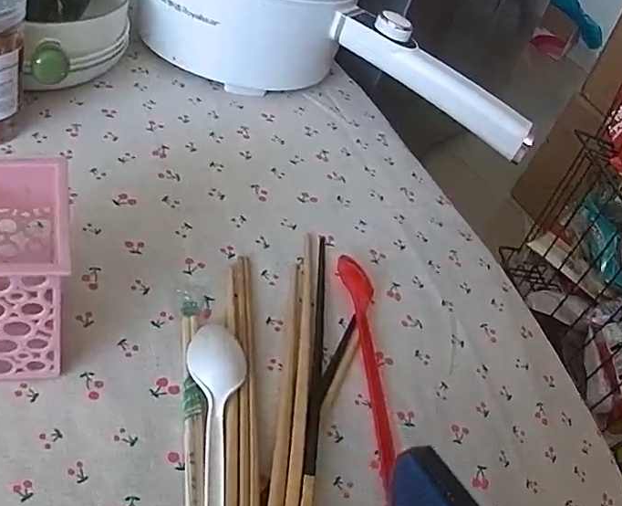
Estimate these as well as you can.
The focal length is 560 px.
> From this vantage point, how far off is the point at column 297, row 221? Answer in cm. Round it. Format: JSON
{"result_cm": 44}
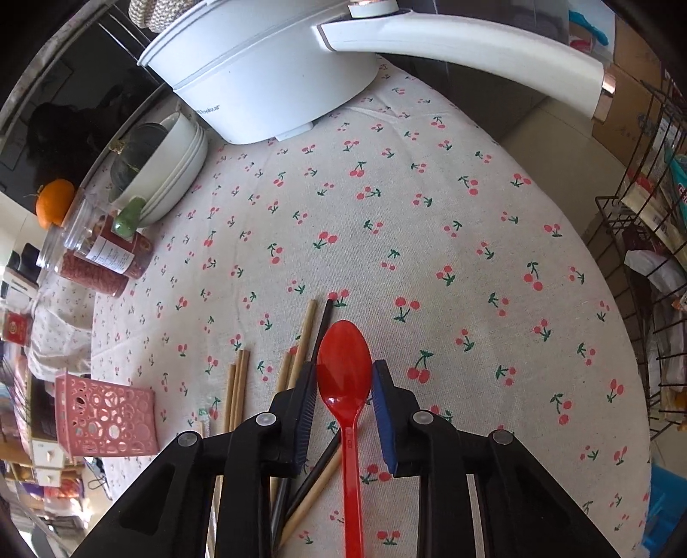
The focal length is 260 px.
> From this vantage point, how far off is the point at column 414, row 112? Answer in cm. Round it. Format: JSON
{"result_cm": 19}
